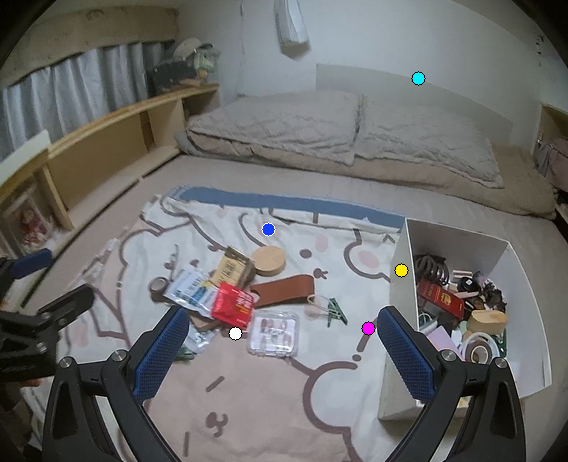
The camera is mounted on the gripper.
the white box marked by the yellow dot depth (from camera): 29.7 cm
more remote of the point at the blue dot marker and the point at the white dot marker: the point at the blue dot marker
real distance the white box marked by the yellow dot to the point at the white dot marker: 26.3 cm
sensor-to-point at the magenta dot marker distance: 29.8 cm
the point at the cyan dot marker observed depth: 71.8 cm
